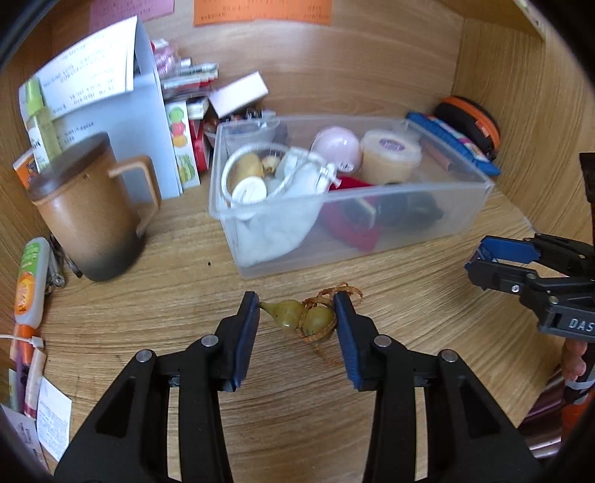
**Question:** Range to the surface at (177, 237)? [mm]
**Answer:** around 202 mm

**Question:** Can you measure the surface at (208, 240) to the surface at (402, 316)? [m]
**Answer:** around 0.180 m

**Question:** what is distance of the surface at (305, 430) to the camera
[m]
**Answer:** around 0.101 m

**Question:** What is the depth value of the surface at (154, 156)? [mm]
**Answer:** around 210 mm

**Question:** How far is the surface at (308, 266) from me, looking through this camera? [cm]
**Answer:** around 18.3 cm

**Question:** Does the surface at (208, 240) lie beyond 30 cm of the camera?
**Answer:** no

